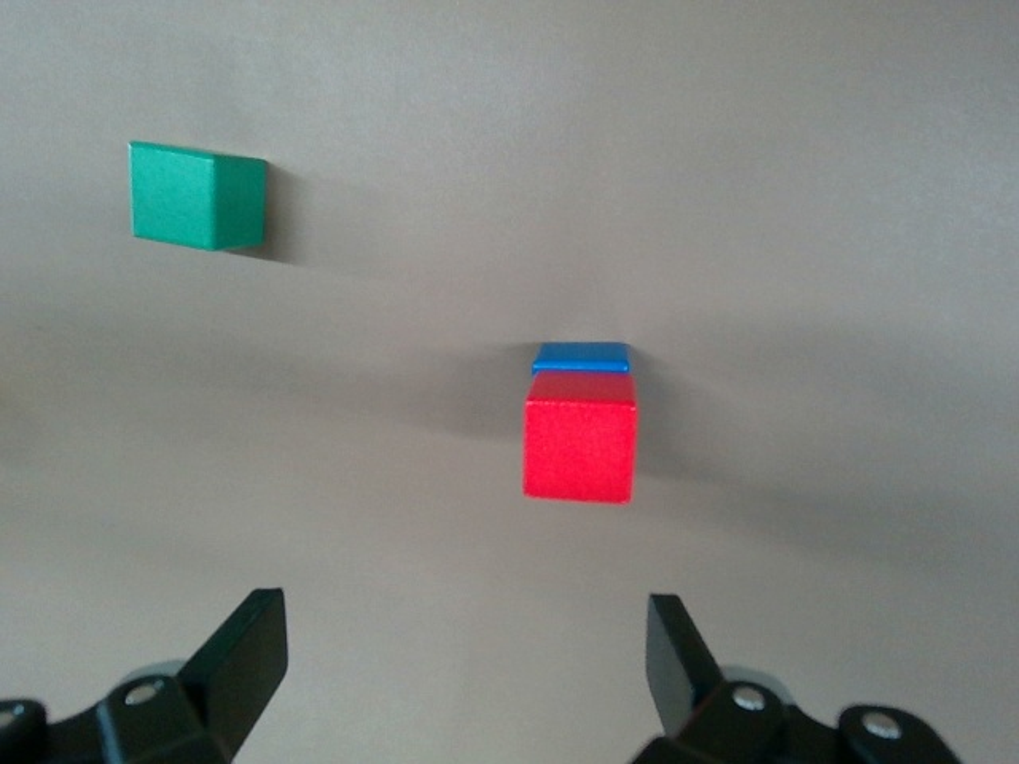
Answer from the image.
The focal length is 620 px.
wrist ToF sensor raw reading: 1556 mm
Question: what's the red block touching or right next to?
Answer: The red block is right up against the blue block, which is partly hidden by it.

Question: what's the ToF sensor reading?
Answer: The wrist ToF sensor reads 1556 mm.

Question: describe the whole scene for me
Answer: Three blocks are on a plain grey surface: a green one off by itself at the upper left, and a red one with a blue one partly hidden by it near the middle. Two black gripper fingers come in from the bottom corners, with nothing held between them.

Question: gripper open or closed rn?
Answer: The gripper is open, with its two fingers spread well apart.

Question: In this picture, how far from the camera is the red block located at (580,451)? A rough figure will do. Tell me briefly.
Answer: I'd say 28 centimeters.

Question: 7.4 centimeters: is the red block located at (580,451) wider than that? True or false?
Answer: False

